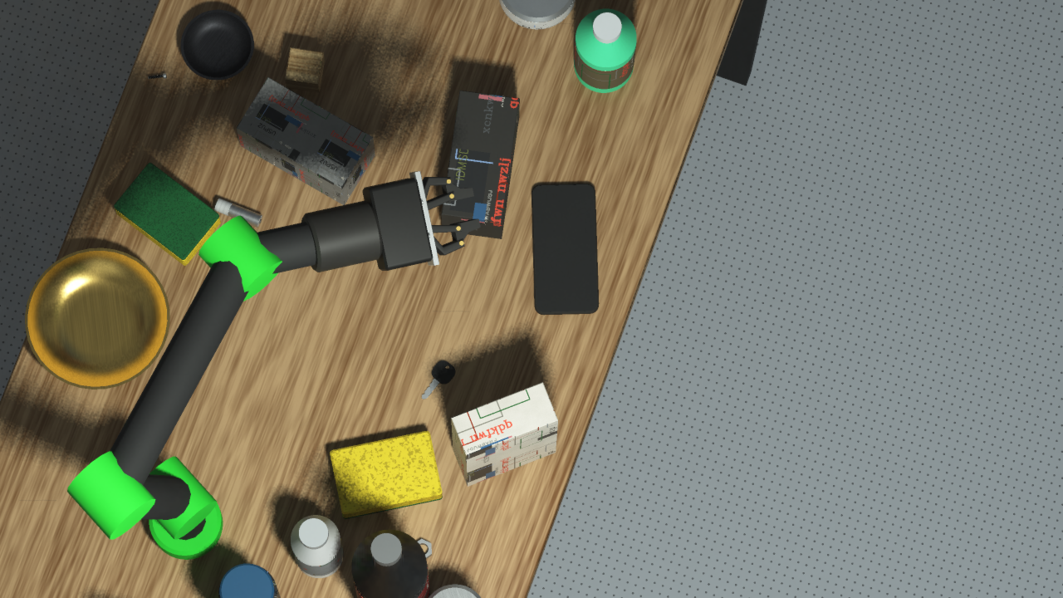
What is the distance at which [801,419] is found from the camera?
4.992 metres

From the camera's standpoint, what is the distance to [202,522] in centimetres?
417.2

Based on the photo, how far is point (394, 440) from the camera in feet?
13.854

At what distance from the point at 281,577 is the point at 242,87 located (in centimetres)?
53.6

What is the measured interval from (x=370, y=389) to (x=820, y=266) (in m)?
0.944

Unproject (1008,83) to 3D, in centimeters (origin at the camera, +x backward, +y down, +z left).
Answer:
(-509.1, -27.3, -60.4)

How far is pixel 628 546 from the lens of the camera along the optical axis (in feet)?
16.257

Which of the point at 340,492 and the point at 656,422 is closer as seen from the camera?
the point at 340,492

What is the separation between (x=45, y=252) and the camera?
503.1 centimetres

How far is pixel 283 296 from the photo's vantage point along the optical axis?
429.1cm

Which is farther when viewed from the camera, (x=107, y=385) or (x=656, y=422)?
(x=656, y=422)

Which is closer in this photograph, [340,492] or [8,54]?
[340,492]

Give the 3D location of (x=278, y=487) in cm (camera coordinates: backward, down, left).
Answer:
(-424.5, 19.9, 26.7)

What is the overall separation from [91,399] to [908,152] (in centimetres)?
127.4

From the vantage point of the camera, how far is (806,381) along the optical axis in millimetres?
5003

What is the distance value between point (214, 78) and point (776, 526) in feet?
3.421

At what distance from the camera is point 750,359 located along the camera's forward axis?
5.009 meters

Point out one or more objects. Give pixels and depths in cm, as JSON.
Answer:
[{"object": "block", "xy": [305, 70], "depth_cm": 430.9}, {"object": "sponge", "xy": [386, 474], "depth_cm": 421.4}]
